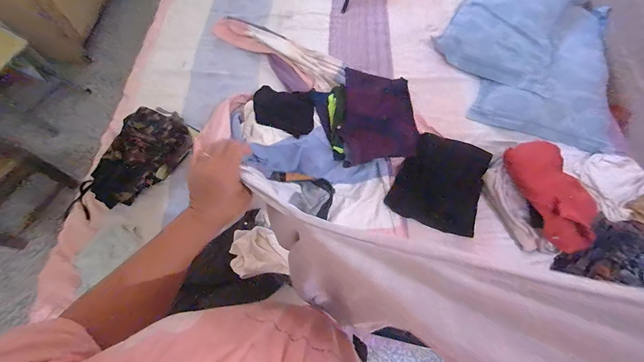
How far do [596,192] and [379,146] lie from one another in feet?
2.399

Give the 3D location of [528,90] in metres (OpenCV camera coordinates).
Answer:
(0.714, -0.313, 1.002)

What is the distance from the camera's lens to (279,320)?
1.084ft

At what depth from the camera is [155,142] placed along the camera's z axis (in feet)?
3.003

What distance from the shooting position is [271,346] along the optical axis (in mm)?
262

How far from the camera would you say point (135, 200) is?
2.873 feet

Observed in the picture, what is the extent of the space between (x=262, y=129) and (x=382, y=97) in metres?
0.434

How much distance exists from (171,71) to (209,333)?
122.9 cm

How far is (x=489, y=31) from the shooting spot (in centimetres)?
107.8

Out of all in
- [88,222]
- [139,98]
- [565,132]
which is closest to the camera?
[88,222]

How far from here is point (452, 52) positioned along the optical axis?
1.100m

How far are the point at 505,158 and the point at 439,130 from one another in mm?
232

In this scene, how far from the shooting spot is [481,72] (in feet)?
3.503

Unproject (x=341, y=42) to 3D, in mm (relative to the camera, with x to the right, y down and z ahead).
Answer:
(82, -570, 1194)

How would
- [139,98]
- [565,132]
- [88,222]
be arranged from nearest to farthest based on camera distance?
[88,222] → [565,132] → [139,98]

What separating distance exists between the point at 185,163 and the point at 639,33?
1706 millimetres

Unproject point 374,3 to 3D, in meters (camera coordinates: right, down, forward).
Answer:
(0.227, -0.776, 1.266)

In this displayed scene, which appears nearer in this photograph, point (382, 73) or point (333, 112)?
point (333, 112)

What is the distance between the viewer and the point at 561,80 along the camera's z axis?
962mm

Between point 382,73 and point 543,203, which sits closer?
point 543,203

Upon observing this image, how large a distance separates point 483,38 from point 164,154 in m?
1.194

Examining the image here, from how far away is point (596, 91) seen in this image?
36.17 inches

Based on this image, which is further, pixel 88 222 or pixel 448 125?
pixel 448 125
